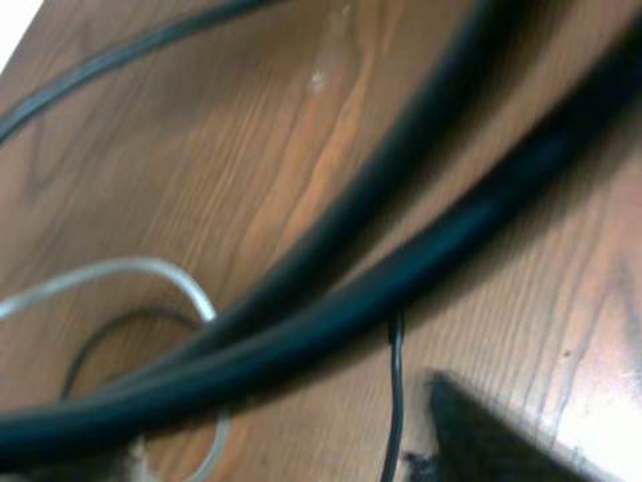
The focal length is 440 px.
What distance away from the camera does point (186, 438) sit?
0.28 metres

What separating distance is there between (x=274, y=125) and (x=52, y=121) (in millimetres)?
205

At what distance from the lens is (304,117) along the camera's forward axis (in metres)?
0.33

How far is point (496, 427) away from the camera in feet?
0.23

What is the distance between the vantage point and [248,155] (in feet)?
1.08

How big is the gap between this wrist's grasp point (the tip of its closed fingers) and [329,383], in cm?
19.0

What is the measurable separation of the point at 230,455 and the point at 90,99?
31.4 cm

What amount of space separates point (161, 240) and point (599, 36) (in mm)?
349

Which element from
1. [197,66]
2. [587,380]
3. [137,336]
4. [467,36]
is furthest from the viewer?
[197,66]

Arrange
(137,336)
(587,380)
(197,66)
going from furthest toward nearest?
(197,66), (137,336), (587,380)

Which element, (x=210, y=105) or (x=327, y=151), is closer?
(x=327, y=151)

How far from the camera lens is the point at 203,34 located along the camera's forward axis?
1.218 feet

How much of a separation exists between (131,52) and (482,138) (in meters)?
0.30

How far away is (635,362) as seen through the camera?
10.31 inches

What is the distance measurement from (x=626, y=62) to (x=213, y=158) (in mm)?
300

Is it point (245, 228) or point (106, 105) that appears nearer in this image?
point (245, 228)

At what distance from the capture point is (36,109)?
0.37 m

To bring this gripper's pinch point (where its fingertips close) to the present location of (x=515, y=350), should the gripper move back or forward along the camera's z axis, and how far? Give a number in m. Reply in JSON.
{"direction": "forward", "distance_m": 0.175}

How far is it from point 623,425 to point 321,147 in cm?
24.9

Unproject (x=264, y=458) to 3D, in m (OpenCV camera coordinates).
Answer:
(-0.036, 0.135, 0.267)

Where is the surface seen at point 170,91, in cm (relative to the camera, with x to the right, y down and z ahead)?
(-12.8, -12.7, 35.7)

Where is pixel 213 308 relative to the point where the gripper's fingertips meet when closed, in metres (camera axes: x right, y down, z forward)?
(-0.066, 0.013, 0.203)

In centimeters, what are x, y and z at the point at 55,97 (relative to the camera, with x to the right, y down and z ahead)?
(-24.1, -13.1, 37.1)

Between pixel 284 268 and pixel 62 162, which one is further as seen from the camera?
pixel 62 162

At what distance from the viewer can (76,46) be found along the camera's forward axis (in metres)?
0.39

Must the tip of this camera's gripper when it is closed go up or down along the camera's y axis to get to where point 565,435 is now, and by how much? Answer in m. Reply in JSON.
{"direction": "down", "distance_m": 0.075}

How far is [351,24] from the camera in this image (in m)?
0.35
